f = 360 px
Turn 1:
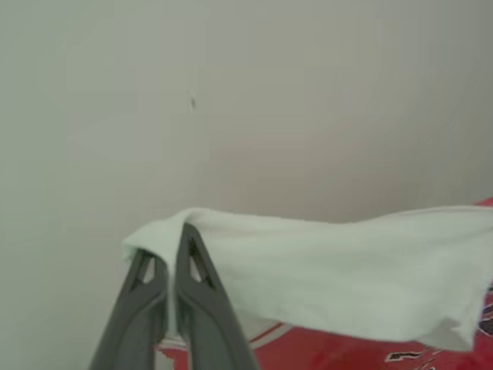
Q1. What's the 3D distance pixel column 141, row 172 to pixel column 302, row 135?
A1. 7.4 inches.

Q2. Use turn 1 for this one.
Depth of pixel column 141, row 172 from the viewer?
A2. 14.9 inches.

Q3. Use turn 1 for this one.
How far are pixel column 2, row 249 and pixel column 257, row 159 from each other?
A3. 11.9 inches.

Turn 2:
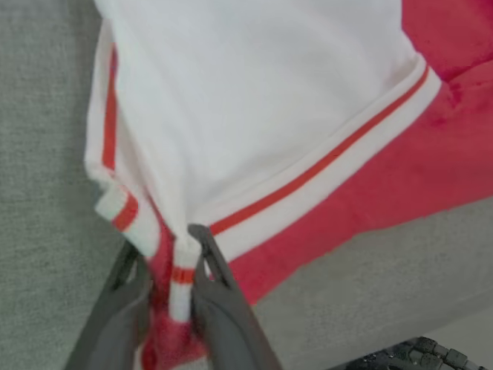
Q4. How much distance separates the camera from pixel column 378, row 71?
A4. 6.6 inches.

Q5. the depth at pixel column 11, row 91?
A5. 3.8 inches.

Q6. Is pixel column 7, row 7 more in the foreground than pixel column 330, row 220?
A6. Yes.

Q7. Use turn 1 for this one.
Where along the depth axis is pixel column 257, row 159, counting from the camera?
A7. 16.9 inches.

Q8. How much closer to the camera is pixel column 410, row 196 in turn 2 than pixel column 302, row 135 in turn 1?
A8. 9.9 inches.

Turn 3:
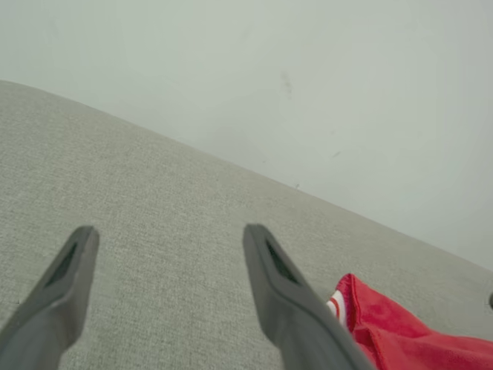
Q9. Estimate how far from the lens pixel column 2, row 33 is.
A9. 23.6 inches.

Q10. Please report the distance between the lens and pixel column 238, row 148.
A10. 29.7 inches.

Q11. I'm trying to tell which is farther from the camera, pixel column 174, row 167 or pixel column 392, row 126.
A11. Pixel column 392, row 126.

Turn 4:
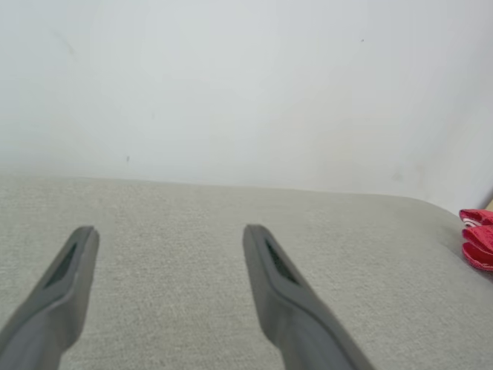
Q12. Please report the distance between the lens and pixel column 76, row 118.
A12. 21.4 inches.

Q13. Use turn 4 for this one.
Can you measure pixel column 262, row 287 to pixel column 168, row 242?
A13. 7.8 inches.

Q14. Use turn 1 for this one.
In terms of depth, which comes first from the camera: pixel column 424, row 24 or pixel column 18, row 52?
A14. Pixel column 18, row 52.

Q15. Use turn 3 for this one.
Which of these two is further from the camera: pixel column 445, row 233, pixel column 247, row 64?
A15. Pixel column 445, row 233.

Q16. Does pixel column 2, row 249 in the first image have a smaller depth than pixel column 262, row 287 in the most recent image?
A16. No.

